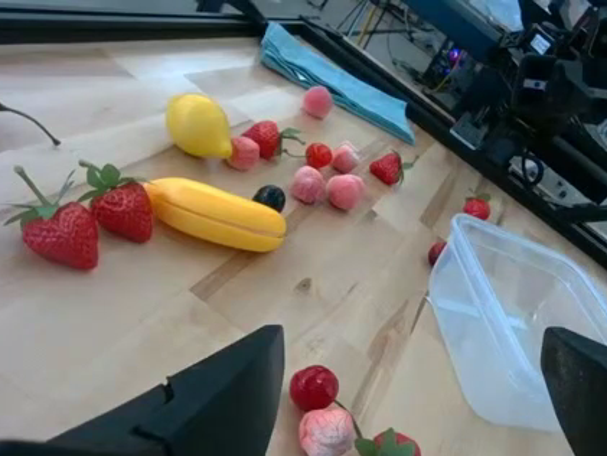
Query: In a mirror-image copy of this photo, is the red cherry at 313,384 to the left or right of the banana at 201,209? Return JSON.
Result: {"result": "left"}
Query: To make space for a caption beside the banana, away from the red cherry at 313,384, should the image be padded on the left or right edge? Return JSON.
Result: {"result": "left"}
